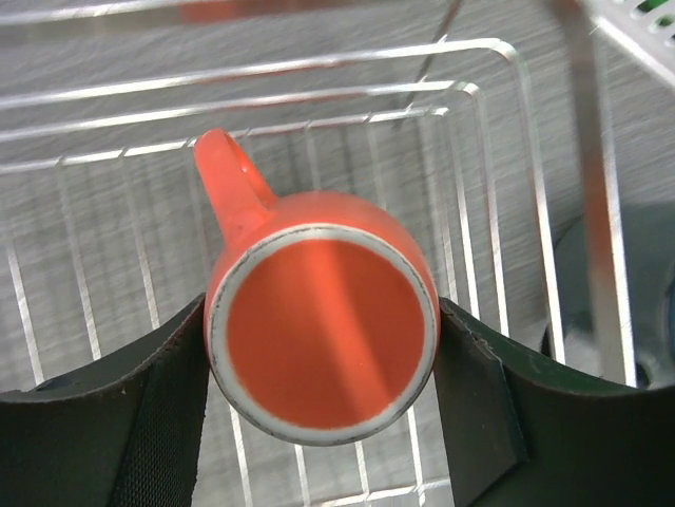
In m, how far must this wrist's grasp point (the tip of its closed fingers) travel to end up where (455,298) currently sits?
0.11

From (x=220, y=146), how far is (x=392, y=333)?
0.09 metres

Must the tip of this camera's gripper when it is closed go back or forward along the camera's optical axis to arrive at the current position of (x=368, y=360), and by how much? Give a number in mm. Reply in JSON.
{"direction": "back", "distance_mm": 39}

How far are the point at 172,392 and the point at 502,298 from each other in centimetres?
19.3

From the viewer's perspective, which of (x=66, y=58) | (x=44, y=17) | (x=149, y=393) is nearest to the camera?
(x=149, y=393)

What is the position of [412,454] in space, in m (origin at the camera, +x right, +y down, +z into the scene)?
(0.044, 0.117, 0.243)

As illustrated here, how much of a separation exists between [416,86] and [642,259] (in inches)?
4.64

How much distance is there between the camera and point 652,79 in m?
0.23

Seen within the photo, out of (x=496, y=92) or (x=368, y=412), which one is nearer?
(x=368, y=412)

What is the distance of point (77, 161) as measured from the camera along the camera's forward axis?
21.6 cm

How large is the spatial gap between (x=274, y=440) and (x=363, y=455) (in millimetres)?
52

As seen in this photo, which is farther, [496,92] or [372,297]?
[496,92]

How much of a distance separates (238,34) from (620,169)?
0.744 ft

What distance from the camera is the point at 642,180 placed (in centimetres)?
23.9

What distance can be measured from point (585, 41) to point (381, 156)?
119 mm

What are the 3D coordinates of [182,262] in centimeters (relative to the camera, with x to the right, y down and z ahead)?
(-8.5, 0.4, 22.5)

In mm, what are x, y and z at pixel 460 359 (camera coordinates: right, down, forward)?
(32, 28, 110)

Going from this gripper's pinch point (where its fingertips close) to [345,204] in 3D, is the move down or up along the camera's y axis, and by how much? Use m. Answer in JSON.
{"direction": "up", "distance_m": 0.033}

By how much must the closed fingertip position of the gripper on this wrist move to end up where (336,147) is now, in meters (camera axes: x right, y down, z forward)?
(0.002, -0.077, 0.075)

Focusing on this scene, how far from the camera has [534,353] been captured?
0.09 m

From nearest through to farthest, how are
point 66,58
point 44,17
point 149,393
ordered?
point 149,393 < point 44,17 < point 66,58

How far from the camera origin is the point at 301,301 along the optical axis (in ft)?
0.35

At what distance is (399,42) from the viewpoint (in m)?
0.22

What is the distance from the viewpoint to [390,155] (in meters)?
0.23

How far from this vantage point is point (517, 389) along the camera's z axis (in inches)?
3.04

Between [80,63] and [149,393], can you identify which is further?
[80,63]

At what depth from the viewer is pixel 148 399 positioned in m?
0.08
